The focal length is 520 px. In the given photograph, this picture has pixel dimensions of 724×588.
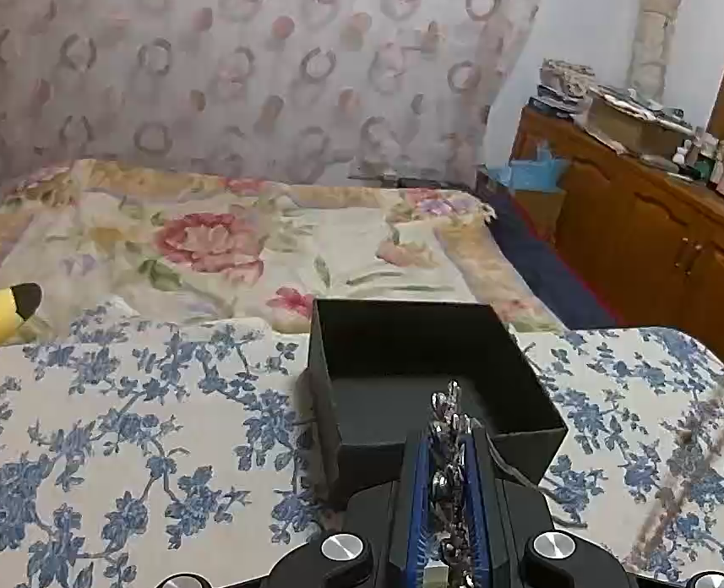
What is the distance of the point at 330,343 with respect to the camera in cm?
35.0

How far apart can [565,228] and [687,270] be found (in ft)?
2.088

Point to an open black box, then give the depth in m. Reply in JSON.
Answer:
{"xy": [423, 372], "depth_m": 0.376}

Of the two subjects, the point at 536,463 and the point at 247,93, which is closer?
the point at 536,463

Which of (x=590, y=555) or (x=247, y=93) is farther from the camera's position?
(x=247, y=93)

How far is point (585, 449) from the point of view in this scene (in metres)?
0.328

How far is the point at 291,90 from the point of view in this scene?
197.0cm

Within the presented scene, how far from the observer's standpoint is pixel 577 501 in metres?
0.288

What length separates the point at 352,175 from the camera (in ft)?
7.318

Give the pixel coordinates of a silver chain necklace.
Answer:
[448, 468]

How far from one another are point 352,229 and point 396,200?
0.237 metres

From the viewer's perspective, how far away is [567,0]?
6.457 ft

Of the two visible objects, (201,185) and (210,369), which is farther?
(201,185)

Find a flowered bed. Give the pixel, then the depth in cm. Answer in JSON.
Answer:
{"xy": [247, 247], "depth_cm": 111.4}

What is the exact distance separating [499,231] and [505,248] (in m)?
0.090

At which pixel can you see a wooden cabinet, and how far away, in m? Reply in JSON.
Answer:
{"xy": [684, 240], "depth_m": 1.388}

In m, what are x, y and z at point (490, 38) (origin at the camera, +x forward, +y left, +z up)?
(1.986, -0.511, 1.102)

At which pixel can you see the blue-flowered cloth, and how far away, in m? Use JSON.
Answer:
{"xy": [127, 468], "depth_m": 0.268}

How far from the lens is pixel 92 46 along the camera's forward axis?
1646 millimetres

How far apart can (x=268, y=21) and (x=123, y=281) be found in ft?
4.428

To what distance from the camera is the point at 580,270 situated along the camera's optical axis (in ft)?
6.156

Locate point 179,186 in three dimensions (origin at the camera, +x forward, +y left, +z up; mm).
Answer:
(1322, 497, 288)
